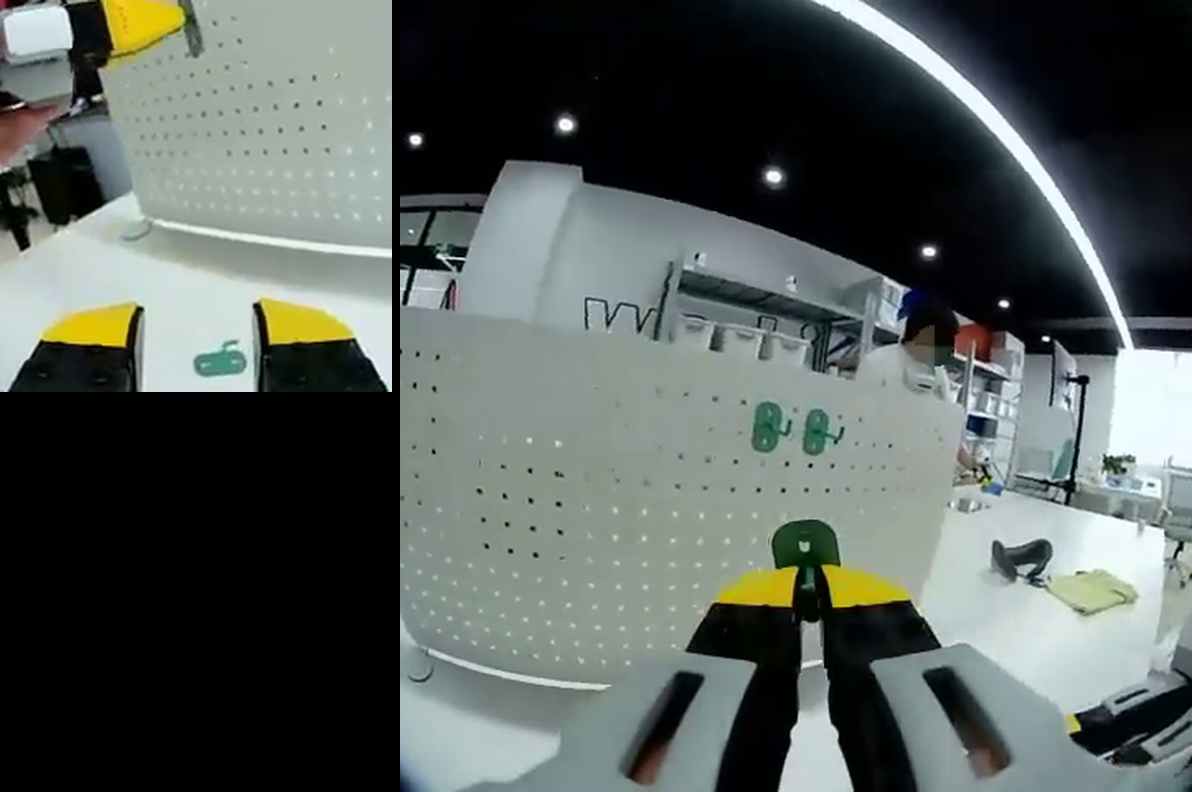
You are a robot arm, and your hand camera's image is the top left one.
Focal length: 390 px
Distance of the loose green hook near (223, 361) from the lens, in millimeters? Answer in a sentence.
Looking through the camera, the loose green hook near (223, 361) is about 316 millimeters away.
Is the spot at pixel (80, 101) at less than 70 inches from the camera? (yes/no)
No.
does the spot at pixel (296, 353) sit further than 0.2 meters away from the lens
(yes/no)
No.
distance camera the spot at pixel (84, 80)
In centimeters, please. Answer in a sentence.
The camera sees the spot at pixel (84, 80) at a depth of 279.5 centimeters.
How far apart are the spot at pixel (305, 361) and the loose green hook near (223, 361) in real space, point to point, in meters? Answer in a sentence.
The distance from the spot at pixel (305, 361) to the loose green hook near (223, 361) is 0.258 meters.
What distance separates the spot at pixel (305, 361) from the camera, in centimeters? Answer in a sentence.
The spot at pixel (305, 361) is at a depth of 8.0 centimeters.
